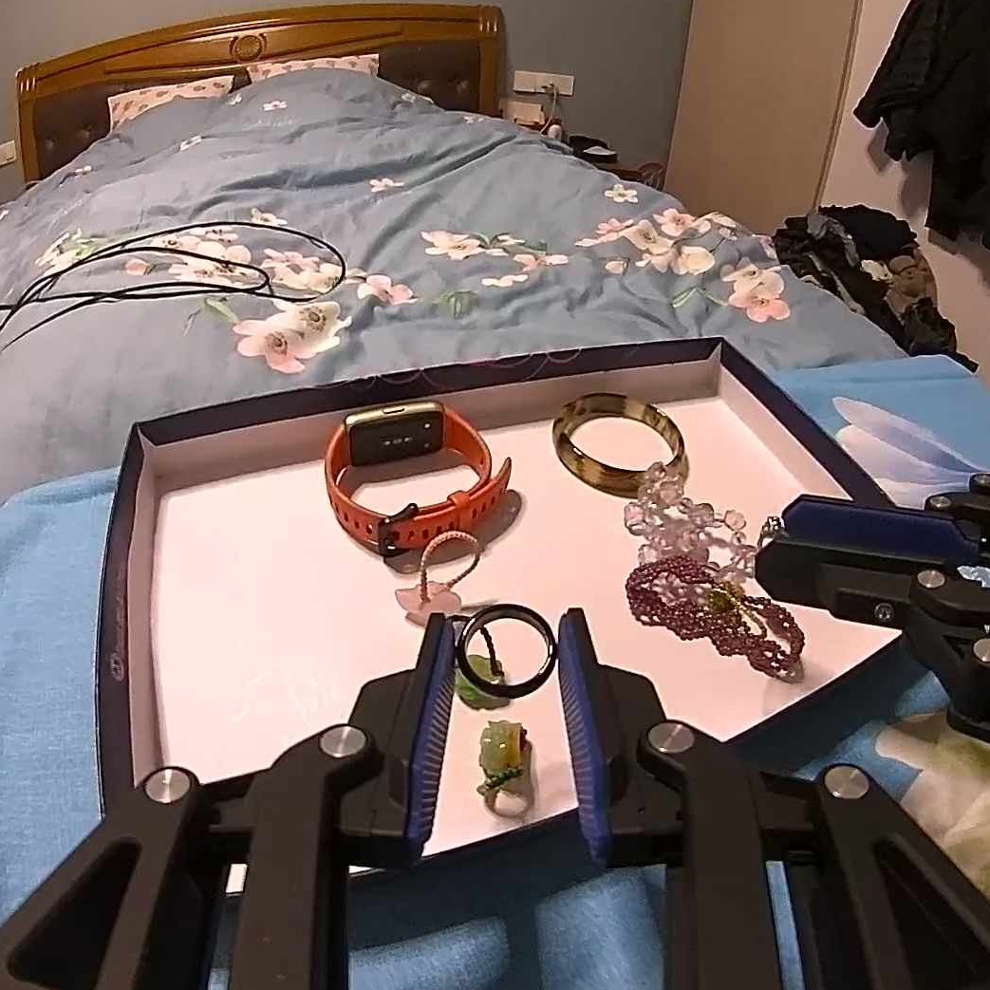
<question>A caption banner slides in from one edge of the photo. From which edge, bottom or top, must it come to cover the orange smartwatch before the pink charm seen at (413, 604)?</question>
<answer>top</answer>
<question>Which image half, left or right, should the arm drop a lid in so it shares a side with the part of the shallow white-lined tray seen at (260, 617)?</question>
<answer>left</answer>
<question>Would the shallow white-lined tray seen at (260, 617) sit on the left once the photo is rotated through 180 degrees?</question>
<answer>no</answer>
